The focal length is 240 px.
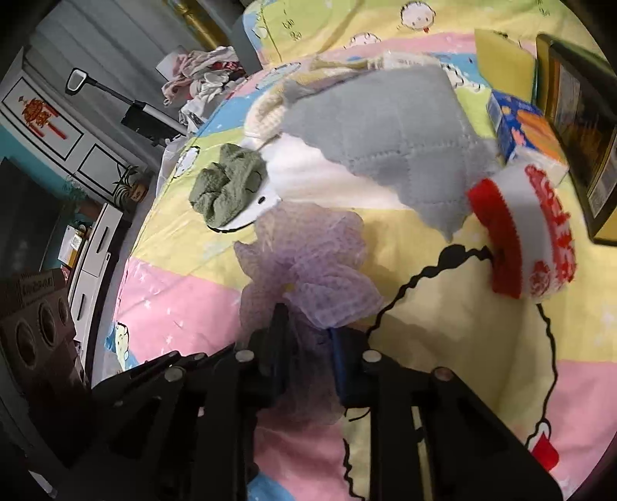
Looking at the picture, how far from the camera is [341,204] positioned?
15.8 centimetres

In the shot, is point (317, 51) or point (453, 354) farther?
point (317, 51)

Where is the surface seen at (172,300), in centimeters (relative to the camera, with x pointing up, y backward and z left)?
(-5.0, -21.3, 14.3)

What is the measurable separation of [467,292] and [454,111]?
0.322 ft

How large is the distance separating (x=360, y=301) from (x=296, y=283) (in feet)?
0.116

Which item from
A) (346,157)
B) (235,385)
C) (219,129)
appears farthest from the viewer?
(219,129)

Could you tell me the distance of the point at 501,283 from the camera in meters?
0.090

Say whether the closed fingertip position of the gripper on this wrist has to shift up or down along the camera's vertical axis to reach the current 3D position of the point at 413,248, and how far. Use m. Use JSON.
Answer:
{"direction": "up", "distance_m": 0.039}

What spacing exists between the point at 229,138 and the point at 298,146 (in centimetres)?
23.4

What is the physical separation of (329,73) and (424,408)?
262 mm

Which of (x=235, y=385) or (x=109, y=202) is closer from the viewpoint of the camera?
(x=235, y=385)

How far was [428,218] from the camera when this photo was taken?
0.126m

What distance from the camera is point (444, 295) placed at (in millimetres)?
110

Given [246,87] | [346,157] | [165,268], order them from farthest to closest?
1. [246,87]
2. [165,268]
3. [346,157]

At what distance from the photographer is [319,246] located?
12.5 cm

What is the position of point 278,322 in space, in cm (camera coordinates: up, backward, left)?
(-3.1, -10.1, 1.4)

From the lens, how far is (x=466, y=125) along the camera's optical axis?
9.0 centimetres

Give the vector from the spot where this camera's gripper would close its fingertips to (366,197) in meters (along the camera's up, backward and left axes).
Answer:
(0.071, -0.014, -0.035)

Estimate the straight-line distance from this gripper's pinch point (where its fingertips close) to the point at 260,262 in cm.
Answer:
4.3

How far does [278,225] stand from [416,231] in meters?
0.083

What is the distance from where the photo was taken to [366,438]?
0.293 ft

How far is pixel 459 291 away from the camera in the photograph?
106 mm

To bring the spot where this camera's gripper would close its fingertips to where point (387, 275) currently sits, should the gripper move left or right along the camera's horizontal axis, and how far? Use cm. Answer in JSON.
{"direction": "right", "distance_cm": 4.4}

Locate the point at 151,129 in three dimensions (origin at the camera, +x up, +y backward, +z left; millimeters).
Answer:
(640, -904, 824)

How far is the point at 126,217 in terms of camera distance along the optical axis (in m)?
1.593

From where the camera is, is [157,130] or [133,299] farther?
[157,130]

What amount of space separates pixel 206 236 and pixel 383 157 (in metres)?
0.191
